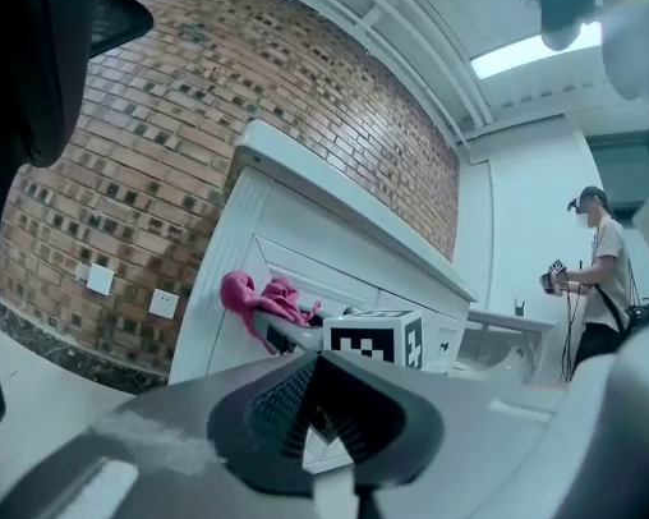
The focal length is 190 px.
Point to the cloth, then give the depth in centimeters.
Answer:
[258, 301], 22.4 centimeters

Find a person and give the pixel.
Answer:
[594,284]

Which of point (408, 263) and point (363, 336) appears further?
point (408, 263)

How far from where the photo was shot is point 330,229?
0.34 metres

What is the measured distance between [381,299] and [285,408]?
372mm

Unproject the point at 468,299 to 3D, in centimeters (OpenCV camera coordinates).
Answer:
(61.0, 17.5, 71.5)

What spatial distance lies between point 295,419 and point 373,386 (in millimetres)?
46

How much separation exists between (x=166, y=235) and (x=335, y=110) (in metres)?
1.00

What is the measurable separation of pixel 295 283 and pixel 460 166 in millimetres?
2514

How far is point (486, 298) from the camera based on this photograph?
1351 mm

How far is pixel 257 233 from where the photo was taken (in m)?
0.27

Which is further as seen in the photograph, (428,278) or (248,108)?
(248,108)

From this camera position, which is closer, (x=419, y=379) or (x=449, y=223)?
(x=419, y=379)

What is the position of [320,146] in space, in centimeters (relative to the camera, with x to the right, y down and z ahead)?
(-1.6, -53.9, 83.2)

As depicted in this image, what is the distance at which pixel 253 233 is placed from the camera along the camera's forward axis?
10.39 inches

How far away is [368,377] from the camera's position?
0.08m

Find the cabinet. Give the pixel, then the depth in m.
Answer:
(280,255), 0.288 m

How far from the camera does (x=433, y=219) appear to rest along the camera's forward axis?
1.45 meters

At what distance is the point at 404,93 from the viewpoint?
1275mm

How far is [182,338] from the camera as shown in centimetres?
20.8
